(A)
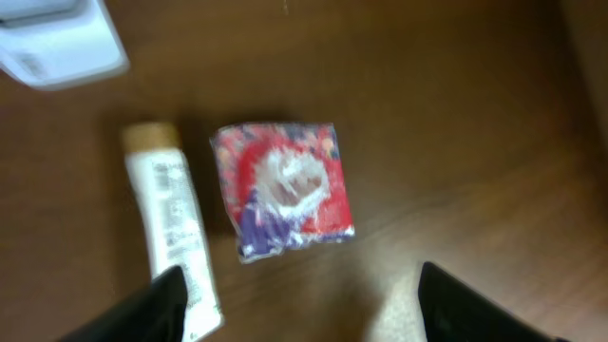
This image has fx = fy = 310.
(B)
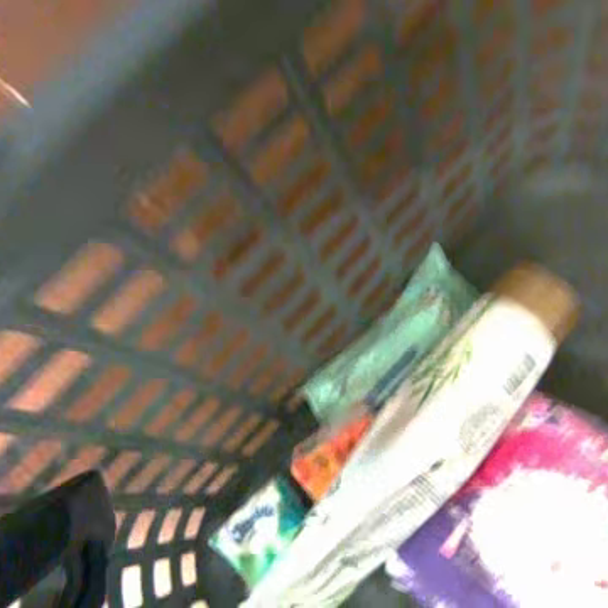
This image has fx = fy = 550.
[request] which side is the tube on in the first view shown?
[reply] left
